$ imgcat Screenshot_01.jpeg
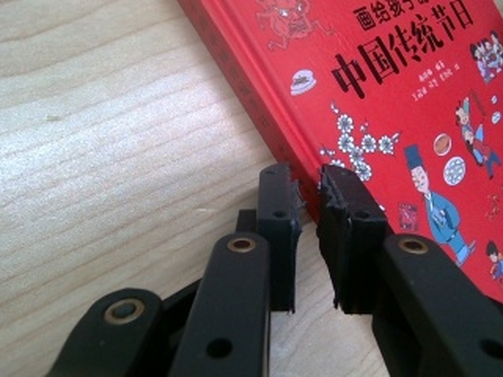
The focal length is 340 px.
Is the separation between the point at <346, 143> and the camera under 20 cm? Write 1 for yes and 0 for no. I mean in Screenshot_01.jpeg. 1
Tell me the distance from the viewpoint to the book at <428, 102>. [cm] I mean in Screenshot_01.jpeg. 13.0 cm.
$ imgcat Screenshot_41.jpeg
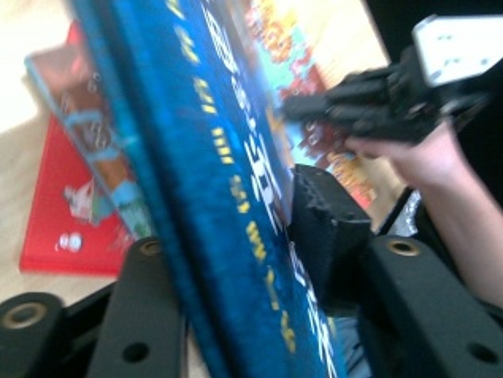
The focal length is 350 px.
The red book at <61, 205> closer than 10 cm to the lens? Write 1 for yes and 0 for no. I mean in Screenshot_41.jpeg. 0
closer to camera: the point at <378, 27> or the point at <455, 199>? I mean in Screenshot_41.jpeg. The point at <455, 199>.
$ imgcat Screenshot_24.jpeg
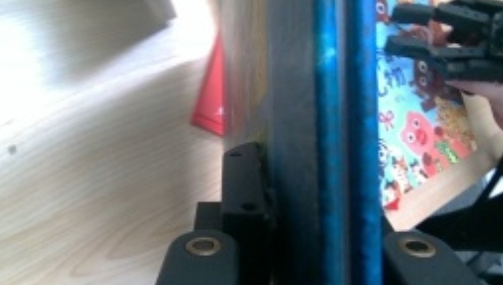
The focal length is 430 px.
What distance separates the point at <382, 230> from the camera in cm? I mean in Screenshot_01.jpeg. 7.1 cm.
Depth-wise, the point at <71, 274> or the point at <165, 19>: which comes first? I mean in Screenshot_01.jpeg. The point at <71, 274>.
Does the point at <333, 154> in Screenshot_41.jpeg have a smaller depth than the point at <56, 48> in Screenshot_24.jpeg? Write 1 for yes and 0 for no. 0
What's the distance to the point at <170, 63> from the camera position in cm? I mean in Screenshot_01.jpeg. 10.6 cm.
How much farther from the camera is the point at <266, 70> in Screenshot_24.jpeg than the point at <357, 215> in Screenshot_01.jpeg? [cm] 2.9 cm.
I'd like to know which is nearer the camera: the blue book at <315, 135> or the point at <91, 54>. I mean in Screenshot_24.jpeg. The blue book at <315, 135>.
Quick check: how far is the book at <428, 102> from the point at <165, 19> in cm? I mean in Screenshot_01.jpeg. 10.1 cm.
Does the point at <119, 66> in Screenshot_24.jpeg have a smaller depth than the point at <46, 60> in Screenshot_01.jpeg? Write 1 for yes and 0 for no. 0
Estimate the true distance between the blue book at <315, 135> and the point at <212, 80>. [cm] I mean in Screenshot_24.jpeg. 31.2 cm.
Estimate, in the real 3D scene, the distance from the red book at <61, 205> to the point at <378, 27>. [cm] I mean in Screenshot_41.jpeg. 52.4 cm.
